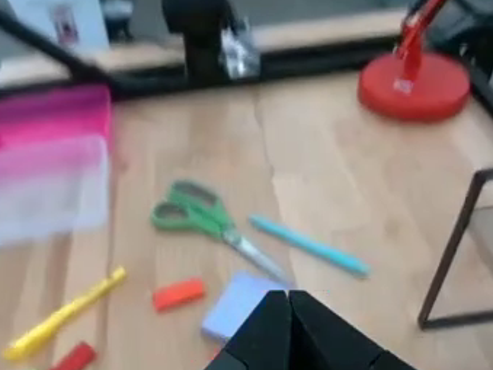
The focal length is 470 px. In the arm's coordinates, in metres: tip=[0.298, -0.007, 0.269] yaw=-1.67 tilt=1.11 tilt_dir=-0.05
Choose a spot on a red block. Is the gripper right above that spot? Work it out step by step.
Red block: at (80, 357)
Spot straight below the gripper: below the image
Gap right in the image ≈ -0.179 m
Gap up in the image ≈ 0.141 m
Image right, in the arm's axes = (cos(yaw), sin(yaw)) = (cos(-1.67), sin(-1.67)) = (-0.099, -0.995)
Image up, in the arm's axes = (-sin(yaw), cos(yaw)) = (0.995, -0.099)
Move = gap right × image right + gap up × image up = -0.179 × (-0.099, -0.995) + 0.141 × (0.995, -0.099) = (0.158, 0.164) m
Target = tip + move = (0.298, -0.007) + (0.158, 0.164) = (0.456, 0.157) m
Distance to move = √(0.158² + 0.164²) = 0.228 m
Lined up (within 0.02 m)? 0.228 ≥ 0.02, so no
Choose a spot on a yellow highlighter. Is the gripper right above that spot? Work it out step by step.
Yellow highlighter: at (38, 335)
Spot straight below the gripper: below the image
Gap right in the image ≈ -0.223 m
Gap up in the image ≈ 0.163 m
Image right, in the arm's axes = (cos(yaw), sin(yaw)) = (cos(-1.67), sin(-1.67)) = (-0.099, -0.995)
Image up, in the arm's axes = (-sin(yaw), cos(yaw)) = (0.995, -0.099)
Move = gap right × image right + gap up × image up = -0.223 × (-0.099, -0.995) + 0.163 × (0.995, -0.099) = (0.184, 0.206) m
Target = tip + move = (0.298, -0.007) + (0.184, 0.206) = (0.482, 0.199) m
Distance to move = √(0.184² + 0.206²) = 0.276 m
Lined up (within 0.02 m)? 0.276 ≥ 0.02, so no
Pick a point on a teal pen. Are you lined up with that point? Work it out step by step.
Teal pen: at (268, 226)
Spot straight below the gripper: below the image
Gap right in the image ≈ -0.007 m
Gap up in the image ≈ 0.289 m
Image right, in the arm's axes = (cos(yaw), sin(yaw)) = (cos(-1.67), sin(-1.67)) = (-0.099, -0.995)
Image up, in the arm's axes = (-sin(yaw), cos(yaw)) = (0.995, -0.099)
Move = gap right × image right + gap up × image up = -0.007 × (-0.099, -0.995) + 0.289 × (0.995, -0.099) = (0.288, -0.022) m
Target = tip + move = (0.298, -0.007) + (0.288, -0.022) = (0.586, -0.029) m
Distance to move = √(0.288² + (-0.022)²) = 0.289 m
Lined up (within 0.02 m)? 0.289 ≥ 0.02, so no
